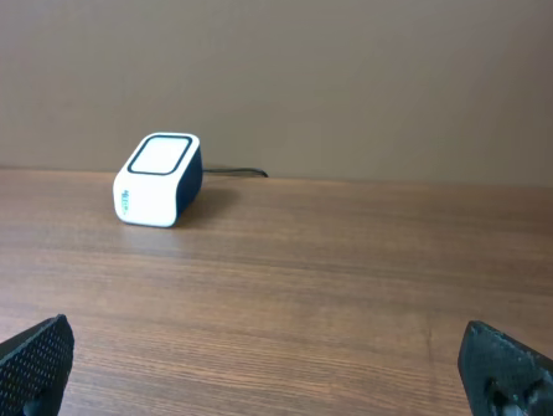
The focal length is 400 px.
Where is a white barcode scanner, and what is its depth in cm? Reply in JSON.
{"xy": [159, 178], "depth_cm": 50.1}
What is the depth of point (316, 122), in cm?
59.2
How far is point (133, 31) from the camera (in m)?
0.579
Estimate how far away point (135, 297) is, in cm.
39.2
